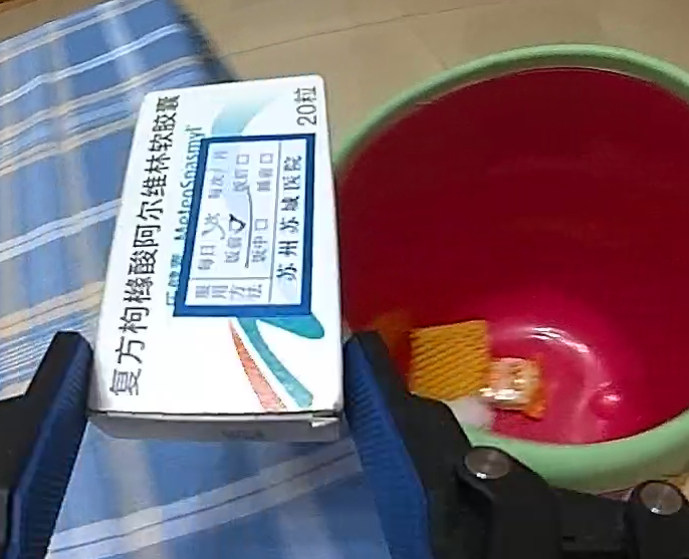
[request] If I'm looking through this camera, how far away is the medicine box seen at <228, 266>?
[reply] approx. 4.8 inches
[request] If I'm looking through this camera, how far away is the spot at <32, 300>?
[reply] approx. 9.4 inches
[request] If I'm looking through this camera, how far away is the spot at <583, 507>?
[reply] approx. 3.3 inches
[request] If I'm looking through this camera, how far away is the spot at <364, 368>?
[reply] approx. 4.3 inches
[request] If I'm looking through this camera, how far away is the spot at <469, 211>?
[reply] approx. 16.3 inches
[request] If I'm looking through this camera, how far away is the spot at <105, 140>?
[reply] approx. 11.9 inches
